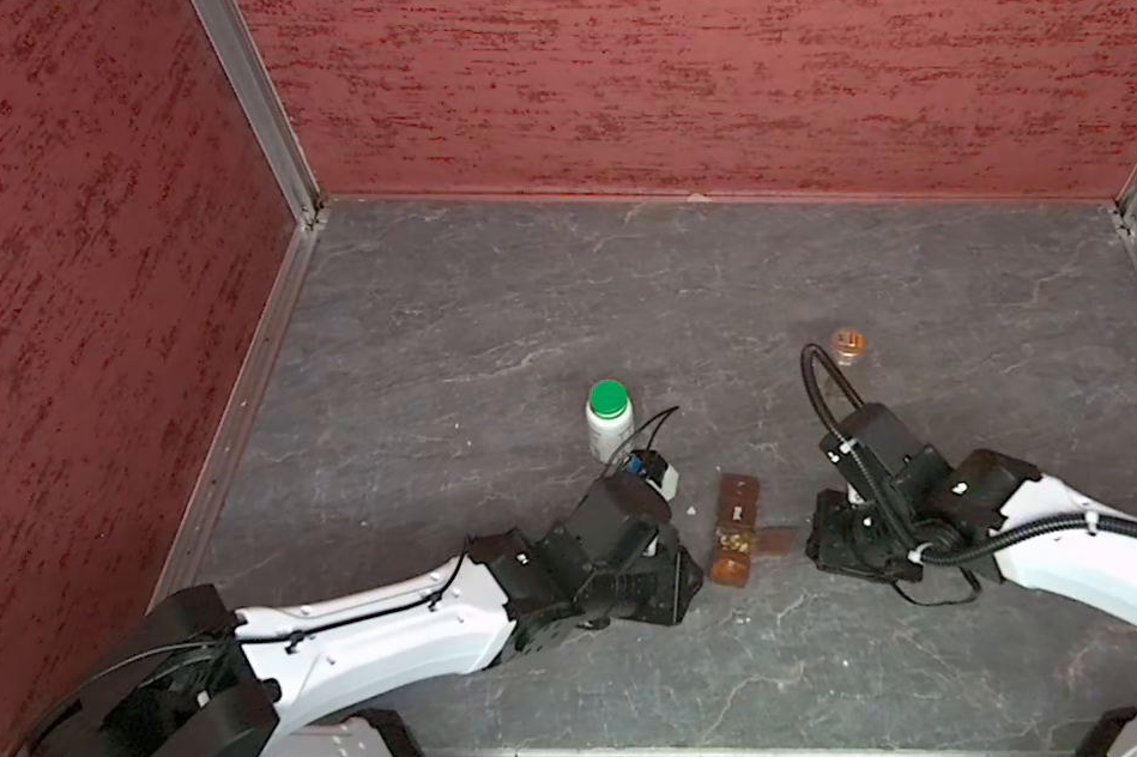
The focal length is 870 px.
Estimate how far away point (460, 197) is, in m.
1.262
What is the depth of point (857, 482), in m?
0.687
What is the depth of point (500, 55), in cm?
108.3
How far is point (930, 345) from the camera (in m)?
1.089
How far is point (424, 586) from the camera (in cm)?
56.4
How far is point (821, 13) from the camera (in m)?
1.021
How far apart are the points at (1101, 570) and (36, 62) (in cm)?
92.8
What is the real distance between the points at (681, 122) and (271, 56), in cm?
52.7
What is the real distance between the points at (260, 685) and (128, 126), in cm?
67.4
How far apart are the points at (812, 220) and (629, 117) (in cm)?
29.6
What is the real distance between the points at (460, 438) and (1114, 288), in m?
0.864
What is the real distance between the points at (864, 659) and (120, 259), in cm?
83.9
